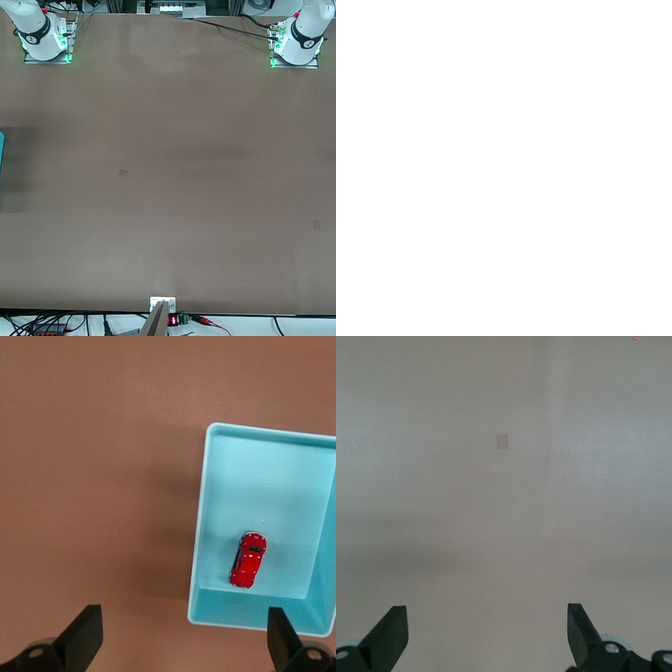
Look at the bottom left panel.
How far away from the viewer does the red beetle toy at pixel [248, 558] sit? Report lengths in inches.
19.0 inches
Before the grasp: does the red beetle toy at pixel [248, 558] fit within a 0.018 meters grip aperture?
no
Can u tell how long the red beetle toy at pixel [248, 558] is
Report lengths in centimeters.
10.3 centimeters
